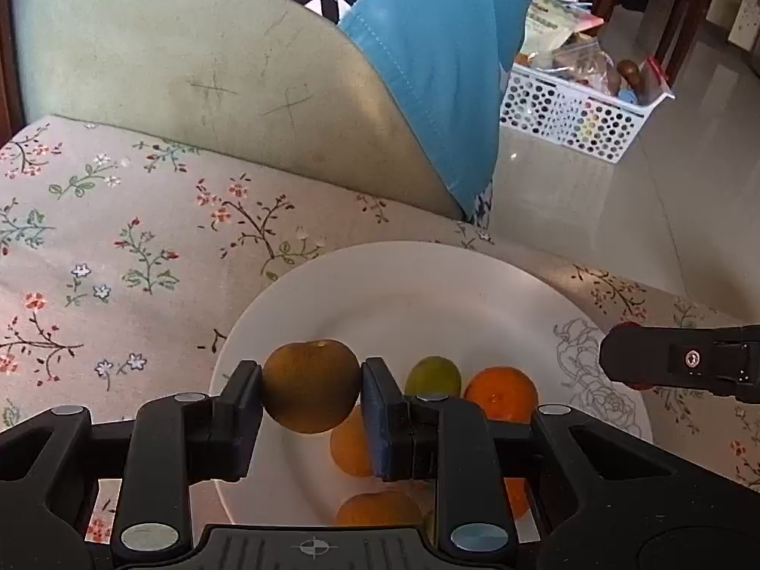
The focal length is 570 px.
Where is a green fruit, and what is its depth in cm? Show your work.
Pixel: (433, 377)
Endpoints: (406, 378), (461, 375)
Size in pixels = √((461 − 406)² + (378 − 375)²) = 55 px
True size ≈ 2.3 cm
Depth = focal length × true size ÷ size in pixels = 570 × 2.3 ÷ 55 = 23.8 cm
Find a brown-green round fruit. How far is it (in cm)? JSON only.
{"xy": [310, 386], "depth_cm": 14.5}
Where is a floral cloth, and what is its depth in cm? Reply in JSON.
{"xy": [29, 305], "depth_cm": 24.9}
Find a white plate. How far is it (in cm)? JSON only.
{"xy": [414, 290], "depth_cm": 28.2}
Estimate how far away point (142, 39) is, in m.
0.316
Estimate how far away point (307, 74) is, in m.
0.304
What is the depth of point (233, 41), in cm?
30.3
